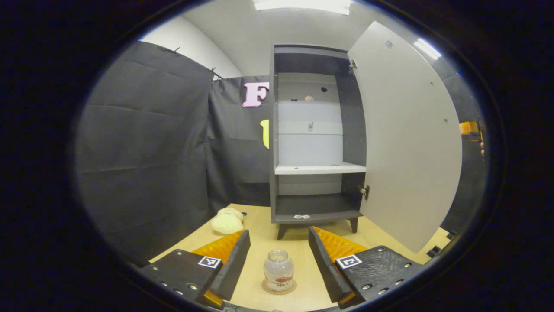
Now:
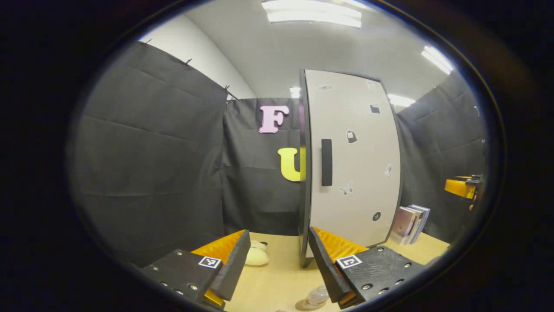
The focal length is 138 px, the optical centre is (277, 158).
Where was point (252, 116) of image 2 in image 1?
[236, 93]
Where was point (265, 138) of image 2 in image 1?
[248, 111]
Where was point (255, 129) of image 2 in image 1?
[239, 104]
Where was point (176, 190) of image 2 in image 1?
[161, 164]
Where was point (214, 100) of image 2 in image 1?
[201, 80]
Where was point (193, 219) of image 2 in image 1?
[178, 193]
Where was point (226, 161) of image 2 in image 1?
[210, 134]
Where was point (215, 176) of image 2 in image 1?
[200, 148]
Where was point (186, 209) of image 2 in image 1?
[171, 183]
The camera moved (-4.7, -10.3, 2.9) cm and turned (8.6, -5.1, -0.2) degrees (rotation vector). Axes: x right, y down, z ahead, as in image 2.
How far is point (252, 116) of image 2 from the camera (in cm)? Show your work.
Match in image 1: (236, 93)
Lens distortion: too large to triangulate
Depth by eye ≈ 133.7 cm
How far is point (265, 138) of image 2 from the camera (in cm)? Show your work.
Match in image 1: (248, 111)
Lens distortion: too large to triangulate
Depth by eye ≈ 128.4 cm
